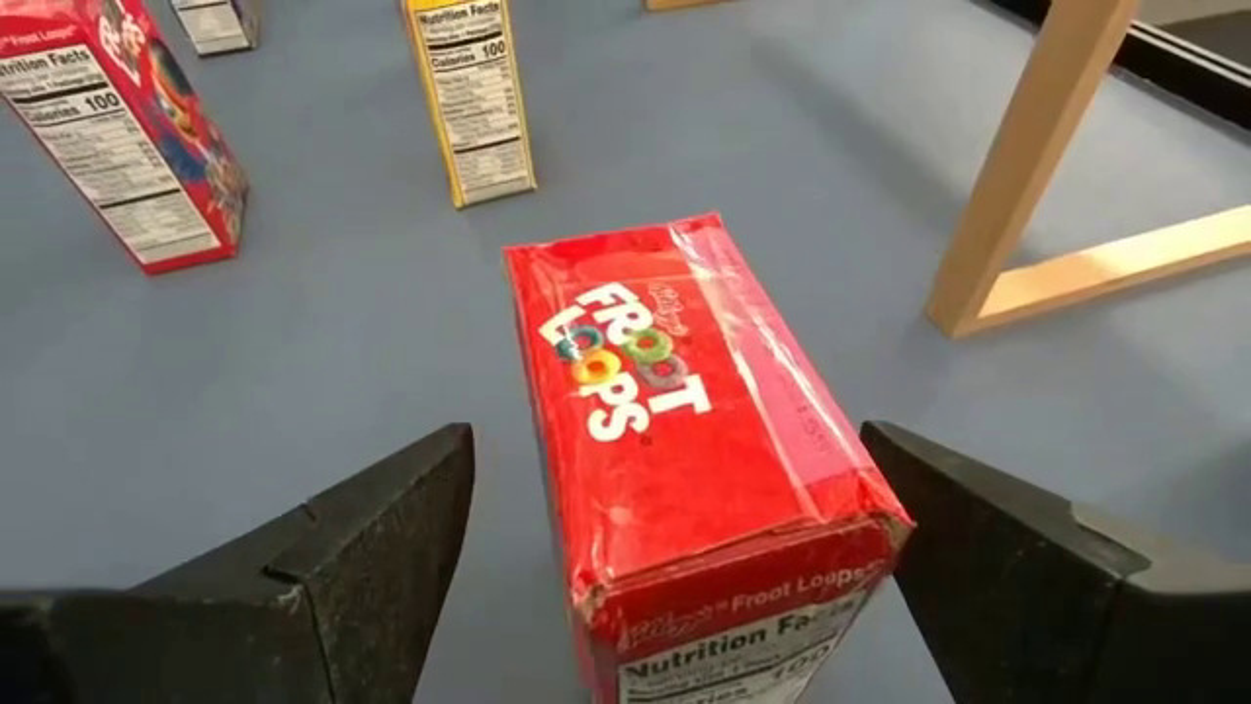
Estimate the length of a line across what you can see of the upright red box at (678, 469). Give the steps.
True span ≈ 3.8 cm
Edges: (552, 493), (857, 436)
Span in pixels = √((857 - 552)² + (493 - 436)²) = 310 px
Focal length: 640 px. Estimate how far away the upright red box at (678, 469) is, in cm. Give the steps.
Distance from the camera = focal length × true span / span in pixels = 640 × 3.8 / 310 = 7.8 cm
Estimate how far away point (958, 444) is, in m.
0.226
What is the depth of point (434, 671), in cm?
18.2
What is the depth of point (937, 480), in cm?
8.4
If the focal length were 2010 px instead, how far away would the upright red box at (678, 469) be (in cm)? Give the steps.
Distance from the camera = focal length × true span / span in pixels = 2010 × 3.8 / 310 = 24.6 cm
